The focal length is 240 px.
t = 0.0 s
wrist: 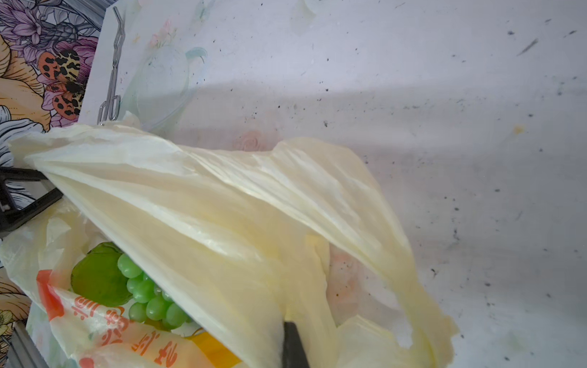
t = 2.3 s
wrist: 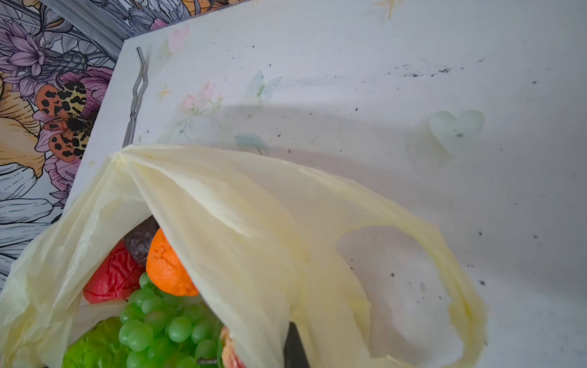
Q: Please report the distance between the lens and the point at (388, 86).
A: 8.6 in
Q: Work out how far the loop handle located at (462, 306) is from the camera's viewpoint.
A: 6.1 in
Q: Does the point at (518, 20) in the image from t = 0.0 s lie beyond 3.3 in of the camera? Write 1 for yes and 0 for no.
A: 1
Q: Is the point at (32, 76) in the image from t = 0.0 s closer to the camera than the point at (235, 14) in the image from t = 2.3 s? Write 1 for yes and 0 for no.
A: 0
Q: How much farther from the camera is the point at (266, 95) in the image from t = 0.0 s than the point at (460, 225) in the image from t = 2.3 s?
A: 3.7 in
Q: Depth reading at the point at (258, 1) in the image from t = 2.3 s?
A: 13.1 in
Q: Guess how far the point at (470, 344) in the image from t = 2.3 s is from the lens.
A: 5.8 in
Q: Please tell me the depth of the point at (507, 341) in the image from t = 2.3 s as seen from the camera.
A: 5.6 in
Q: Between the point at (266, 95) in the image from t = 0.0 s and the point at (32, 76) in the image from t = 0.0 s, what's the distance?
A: 24.6 in
